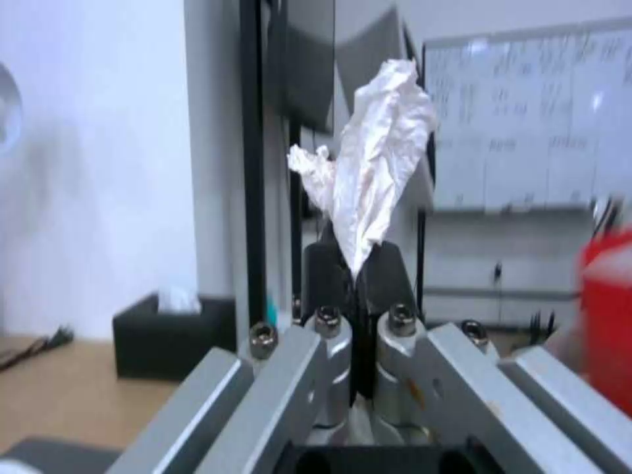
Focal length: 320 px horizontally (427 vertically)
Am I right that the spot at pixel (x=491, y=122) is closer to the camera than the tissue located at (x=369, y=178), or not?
no
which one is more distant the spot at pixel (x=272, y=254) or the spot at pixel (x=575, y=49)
That would be the spot at pixel (x=575, y=49).
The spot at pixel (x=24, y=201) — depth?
Maybe 74 cm.
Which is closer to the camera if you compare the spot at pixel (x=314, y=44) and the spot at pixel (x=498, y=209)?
The closer one is the spot at pixel (x=314, y=44).
